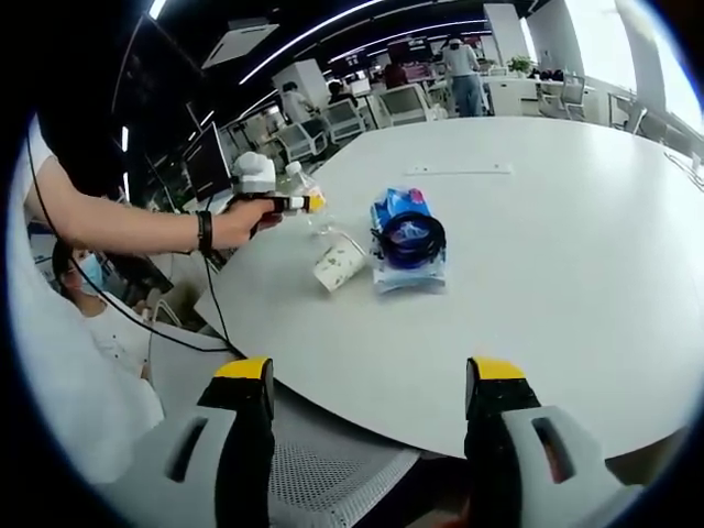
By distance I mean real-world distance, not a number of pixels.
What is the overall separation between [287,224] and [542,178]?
0.683m

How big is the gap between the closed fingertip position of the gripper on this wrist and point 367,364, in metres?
0.164

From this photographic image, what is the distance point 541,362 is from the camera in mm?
184

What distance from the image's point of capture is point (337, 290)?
0.385 metres

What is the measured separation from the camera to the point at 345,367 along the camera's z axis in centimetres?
27.8

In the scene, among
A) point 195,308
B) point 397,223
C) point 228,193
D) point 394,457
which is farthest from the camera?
point 228,193

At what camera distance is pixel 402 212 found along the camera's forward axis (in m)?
0.404

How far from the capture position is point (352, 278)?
39.2cm

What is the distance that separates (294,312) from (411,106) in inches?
87.48

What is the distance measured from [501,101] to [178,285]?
3.866m

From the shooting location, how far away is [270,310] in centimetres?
40.8

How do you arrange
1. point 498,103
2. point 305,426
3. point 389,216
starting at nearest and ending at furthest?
point 305,426, point 389,216, point 498,103

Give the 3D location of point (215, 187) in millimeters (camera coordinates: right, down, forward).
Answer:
(-493, -234, 637)

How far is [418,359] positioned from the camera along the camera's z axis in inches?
9.99

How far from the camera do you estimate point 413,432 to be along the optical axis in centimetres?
19.1

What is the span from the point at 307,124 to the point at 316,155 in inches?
19.73

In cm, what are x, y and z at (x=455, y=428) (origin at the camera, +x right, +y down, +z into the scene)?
(9.6, 17.6, 17.8)

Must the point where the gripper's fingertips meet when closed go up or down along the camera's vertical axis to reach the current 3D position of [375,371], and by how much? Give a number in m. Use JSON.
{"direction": "down", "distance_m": 0.084}

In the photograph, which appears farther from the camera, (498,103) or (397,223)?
(498,103)

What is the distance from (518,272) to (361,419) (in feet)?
0.932

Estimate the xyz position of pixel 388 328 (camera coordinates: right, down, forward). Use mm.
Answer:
(34, 94, 300)

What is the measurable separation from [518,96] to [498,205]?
2915mm

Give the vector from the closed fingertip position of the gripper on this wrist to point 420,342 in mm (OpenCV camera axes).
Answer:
(60, 49, 141)

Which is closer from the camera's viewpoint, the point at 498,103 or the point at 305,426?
the point at 305,426

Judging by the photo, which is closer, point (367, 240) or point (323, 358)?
point (323, 358)

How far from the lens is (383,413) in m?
0.219

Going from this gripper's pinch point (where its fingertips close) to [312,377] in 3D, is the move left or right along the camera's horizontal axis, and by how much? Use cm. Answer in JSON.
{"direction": "left", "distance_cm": 7.9}
